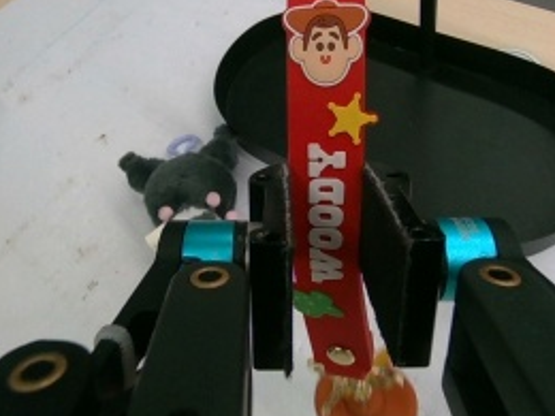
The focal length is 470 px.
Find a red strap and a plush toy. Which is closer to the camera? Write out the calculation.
Red strap: at (325, 16), depth ≈ 8.9 cm
Plush toy: at (184, 184), depth ≈ 31.0 cm
Compare the depths: 8.9 < 31.0
Closer: red strap
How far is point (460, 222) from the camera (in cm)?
8.2
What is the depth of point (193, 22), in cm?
48.2
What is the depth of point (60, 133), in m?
0.439
